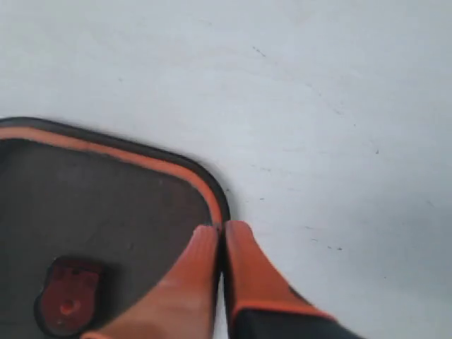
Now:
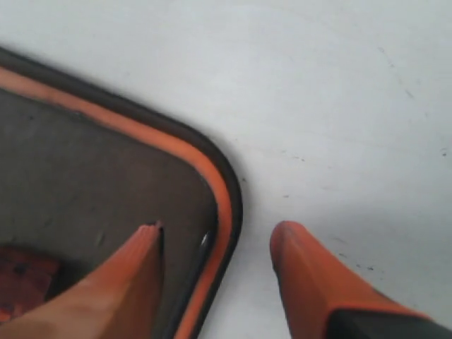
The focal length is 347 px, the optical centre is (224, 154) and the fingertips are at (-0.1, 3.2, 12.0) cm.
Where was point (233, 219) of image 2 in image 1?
[222, 220]
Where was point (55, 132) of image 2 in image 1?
[91, 171]
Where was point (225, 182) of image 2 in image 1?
[213, 193]
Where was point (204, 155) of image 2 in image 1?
[195, 175]
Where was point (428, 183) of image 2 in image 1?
[369, 176]
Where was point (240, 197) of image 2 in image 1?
[226, 203]
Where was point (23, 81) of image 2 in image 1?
[68, 140]
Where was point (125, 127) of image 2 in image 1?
[137, 161]
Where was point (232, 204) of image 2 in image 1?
[220, 209]
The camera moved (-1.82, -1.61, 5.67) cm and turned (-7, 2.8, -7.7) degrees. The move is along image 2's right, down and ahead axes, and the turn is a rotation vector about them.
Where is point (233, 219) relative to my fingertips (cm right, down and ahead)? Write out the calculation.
In image 1: (222, 220)
Lens distortion: small
With the camera's turn undone = (222, 220) rotated by (7, -2.8, 7.7) degrees = (199, 175)
Disparity in y = 175 − 219 = -44 px
Pixels from centre = 175 − 154 = 21 px
Depth = (focal length × move down − pixels from centre × move ahead) ÷ disparity = (347 × (-1.61) − 21 × 5.67) ÷ (-44) = (-558.67 − 119.07) ÷ (-44) = -677.74 ÷ (-44) = 15.4 cm
Right of the camera = (x − centre x) × depth ÷ focal length = (233 − 224) × 15.4 ÷ 347 = 0.4 cm
Down from the camera = (y − centre y) × depth ÷ focal length = (219 − 154) × 15.4 ÷ 347 = 2.9 cm
From the fingertips = (right, down, depth) − fingertips = (0.4, 2.9, 15.4) − (-0.1, 3.2, 12.0) = (0.5, -0.3, 3.4) cm
Between the fingers? no
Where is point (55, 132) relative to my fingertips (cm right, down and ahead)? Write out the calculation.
In image 1: (91, 171)
Lens distortion: small
With the camera's turn undone = (91, 171) rotated by (7, -2.8, 7.7) degrees = (72, 109)
Disparity in y = 109 − 132 = -23 px
Pixels from centre = 109 − 154 = -45 px
Depth = (focal length × move down − pixels from centre × move ahead) ÷ disparity = (347 × (-1.61) − (-45) × 5.67) ÷ (-23) = (-558.67 − (-255.15)) ÷ (-23) = -303.52 ÷ (-23) = 13.2 cm
Right of the camera = (x − centre x) × depth ÷ focal length = (55 − 224) × 13.2 ÷ 347 = -6.4 cm
Down from the camera = (y − centre y) × depth ÷ focal length = (132 − 154) × 13.2 ÷ 347 = -0.8 cm
From the fingertips = (right, down, depth) − fingertips = (-6.4, -0.8, 13.2) − (-0.1, 3.2, 12.0) = (-6.3, -4.0, 1.2) cm
Between the fingers? no
